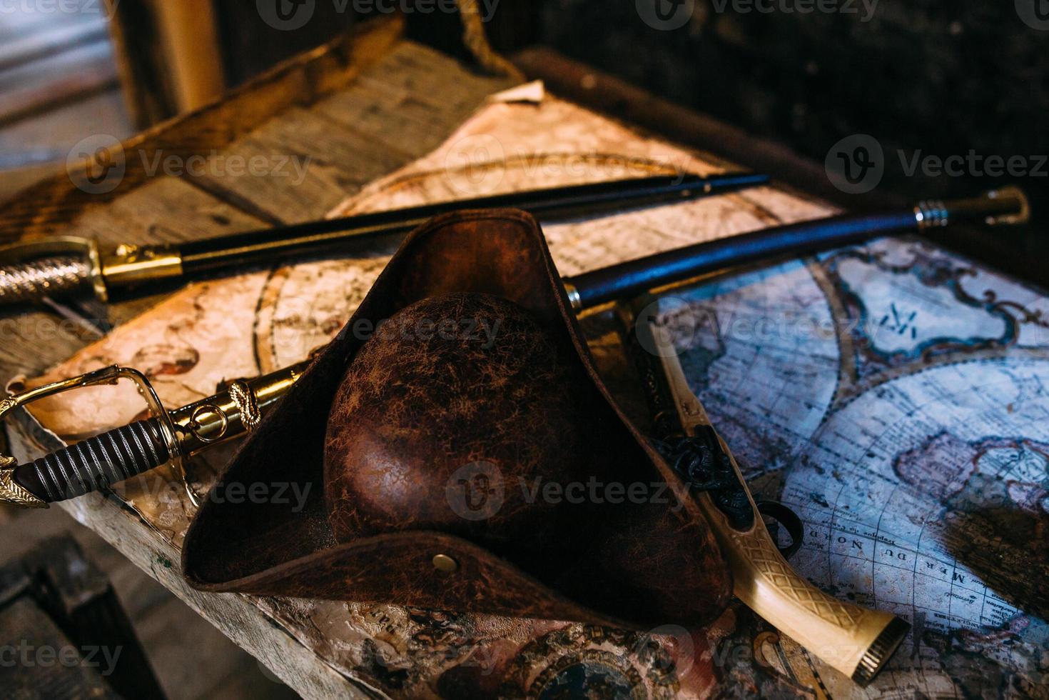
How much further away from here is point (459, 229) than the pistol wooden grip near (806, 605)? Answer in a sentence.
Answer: My estimate is 13.2 cm.
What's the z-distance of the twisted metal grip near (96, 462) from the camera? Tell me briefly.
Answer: Close to 69.1 cm.
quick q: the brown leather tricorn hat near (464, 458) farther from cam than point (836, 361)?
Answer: No.
